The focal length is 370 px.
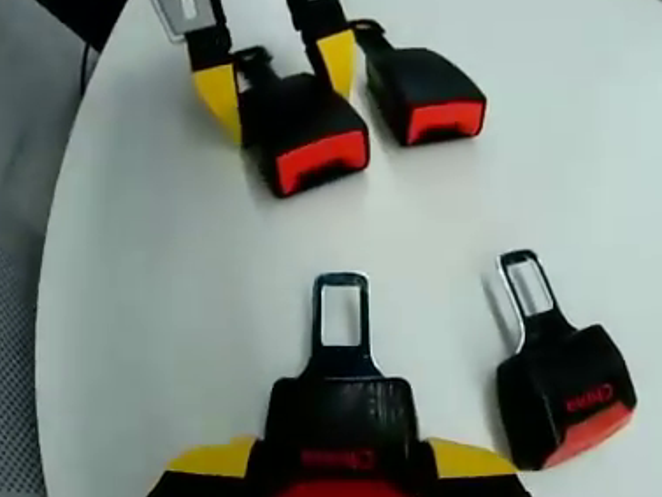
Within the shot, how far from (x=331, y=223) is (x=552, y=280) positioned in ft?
0.372

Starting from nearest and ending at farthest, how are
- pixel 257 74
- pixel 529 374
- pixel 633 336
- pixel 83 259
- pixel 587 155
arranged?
pixel 529 374 → pixel 633 336 → pixel 83 259 → pixel 587 155 → pixel 257 74

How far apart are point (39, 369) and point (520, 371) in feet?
0.742

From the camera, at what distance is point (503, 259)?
161 millimetres

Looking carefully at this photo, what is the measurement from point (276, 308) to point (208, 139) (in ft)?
0.393

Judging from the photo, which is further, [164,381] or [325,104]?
[325,104]

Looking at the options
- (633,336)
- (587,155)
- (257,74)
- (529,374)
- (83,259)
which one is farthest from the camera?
(257,74)

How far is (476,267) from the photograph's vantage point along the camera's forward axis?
0.165m

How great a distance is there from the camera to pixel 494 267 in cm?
16.4

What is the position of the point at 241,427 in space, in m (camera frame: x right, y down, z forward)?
(-0.036, 0.071, 0.134)

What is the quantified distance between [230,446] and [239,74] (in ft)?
0.798

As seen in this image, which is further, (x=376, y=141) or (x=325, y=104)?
(x=376, y=141)

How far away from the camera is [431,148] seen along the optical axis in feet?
0.663

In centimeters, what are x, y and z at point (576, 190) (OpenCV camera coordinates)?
(14.7, -3.6, 18.7)

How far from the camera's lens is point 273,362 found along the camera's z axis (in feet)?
0.482

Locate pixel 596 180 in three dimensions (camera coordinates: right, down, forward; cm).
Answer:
(16.9, -4.5, 19.1)

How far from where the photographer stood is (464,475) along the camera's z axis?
0.077 metres

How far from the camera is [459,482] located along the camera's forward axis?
0.246ft

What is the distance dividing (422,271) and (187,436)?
125 mm

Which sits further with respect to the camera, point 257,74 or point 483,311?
point 257,74

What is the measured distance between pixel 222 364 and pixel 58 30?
0.389m

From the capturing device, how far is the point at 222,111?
0.612 ft

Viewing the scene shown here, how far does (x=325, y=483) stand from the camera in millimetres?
96
